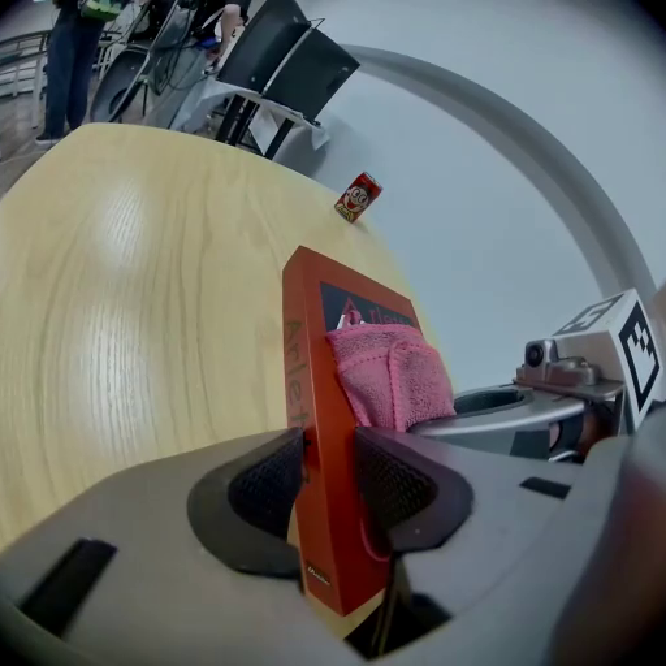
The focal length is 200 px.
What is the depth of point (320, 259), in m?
0.164
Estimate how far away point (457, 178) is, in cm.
68.5
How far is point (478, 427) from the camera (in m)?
0.078
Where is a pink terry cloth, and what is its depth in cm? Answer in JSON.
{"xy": [394, 377], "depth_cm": 10.4}
